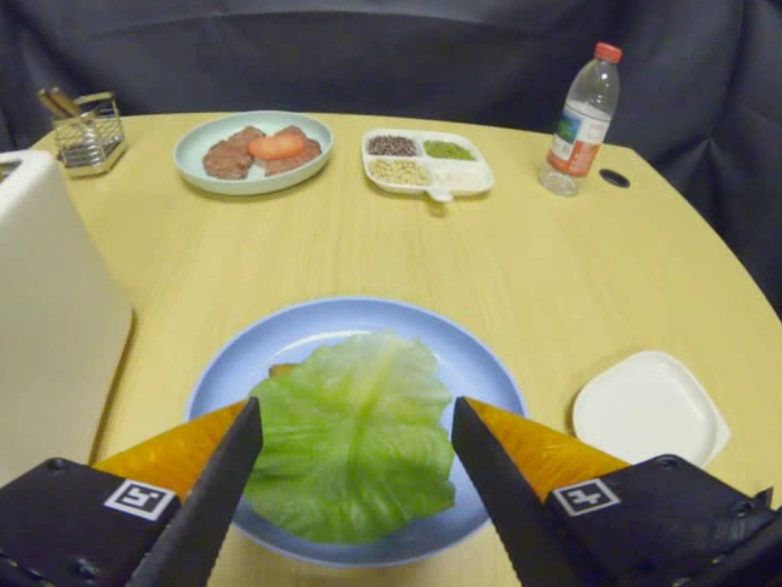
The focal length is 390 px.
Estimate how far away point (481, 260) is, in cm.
36.7
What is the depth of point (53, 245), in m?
0.167
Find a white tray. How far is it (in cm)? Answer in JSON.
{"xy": [457, 177], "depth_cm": 46.9}
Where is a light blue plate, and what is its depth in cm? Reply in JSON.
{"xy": [317, 323], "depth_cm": 27.1}
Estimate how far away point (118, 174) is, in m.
0.454
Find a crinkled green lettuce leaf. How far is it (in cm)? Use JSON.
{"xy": [349, 478], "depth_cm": 16.4}
